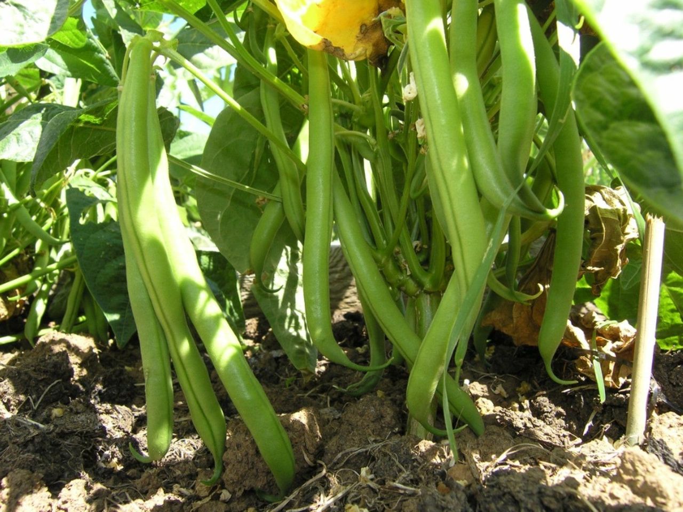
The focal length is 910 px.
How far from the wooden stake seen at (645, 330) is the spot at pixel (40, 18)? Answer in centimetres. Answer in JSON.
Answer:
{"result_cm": 21}
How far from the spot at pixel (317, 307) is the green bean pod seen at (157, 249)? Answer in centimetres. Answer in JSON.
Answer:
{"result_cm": 5}
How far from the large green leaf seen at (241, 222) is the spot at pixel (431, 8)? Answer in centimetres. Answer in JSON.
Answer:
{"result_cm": 15}
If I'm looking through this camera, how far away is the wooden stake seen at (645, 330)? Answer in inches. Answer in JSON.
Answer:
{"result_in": 11}
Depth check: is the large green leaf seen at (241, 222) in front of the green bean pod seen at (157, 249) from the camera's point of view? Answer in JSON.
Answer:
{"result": false}
